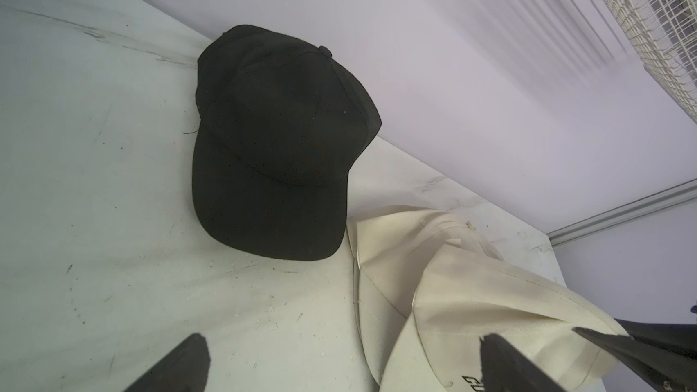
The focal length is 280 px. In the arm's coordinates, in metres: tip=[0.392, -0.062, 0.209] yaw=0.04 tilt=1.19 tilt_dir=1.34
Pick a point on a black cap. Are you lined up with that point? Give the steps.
Black cap: pixel (276, 143)
Going straight down, the gripper lands at: (219, 386)
Error right in the picture ≈ -0.013 m, after correcting for the viewing angle (in raw pixels, the point is right of the landing spot)
Error up in the picture ≈ 0.183 m
Picture right, in the arm's axes = (cos(yaw), sin(yaw)) = (cos(0.04), sin(0.04)) = (0.999, 0.040)
Picture up, in the arm's axes = (-sin(yaw), cos(yaw)) = (-0.040, 0.999)
Move = error right * picture right + error up * picture up = -0.013 * (0.999, 0.040) + 0.183 * (-0.040, 0.999) = (-0.020, 0.182) m
Target = tip + move = (0.392, -0.062) + (-0.020, 0.182) = (0.372, 0.120) m
Distance to move = sqrt((-0.020)^2 + 0.182^2) = 0.183 m
Lined up (within 0.02 m)? 0.183 >= 0.02, so no
